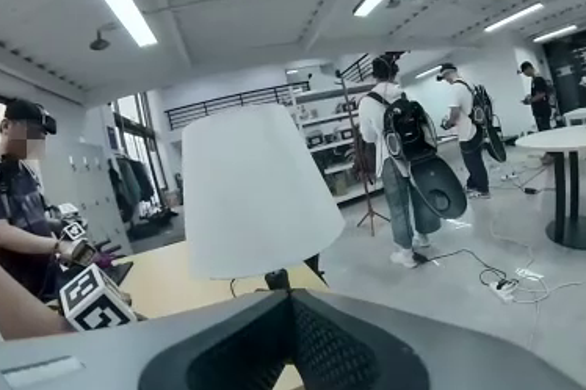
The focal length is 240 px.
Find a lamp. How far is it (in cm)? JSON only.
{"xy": [242, 195], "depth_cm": 22.9}
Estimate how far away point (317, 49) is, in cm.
382.2
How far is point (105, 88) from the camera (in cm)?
314.6
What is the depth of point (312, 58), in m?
3.838
